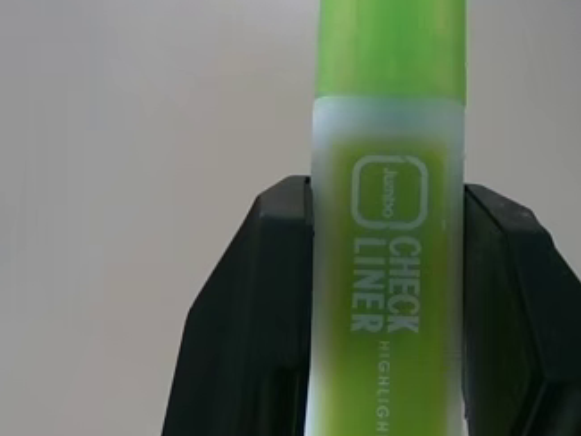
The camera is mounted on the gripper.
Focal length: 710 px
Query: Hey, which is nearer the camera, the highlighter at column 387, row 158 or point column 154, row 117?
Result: the highlighter at column 387, row 158
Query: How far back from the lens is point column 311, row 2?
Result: 17.6 cm
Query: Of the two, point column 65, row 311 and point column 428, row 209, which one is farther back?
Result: point column 65, row 311
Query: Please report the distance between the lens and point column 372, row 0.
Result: 10.2 cm
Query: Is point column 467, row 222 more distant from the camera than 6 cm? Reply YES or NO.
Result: YES
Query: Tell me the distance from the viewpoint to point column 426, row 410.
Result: 10.1 cm
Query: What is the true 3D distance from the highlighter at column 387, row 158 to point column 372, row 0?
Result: 2.3 cm
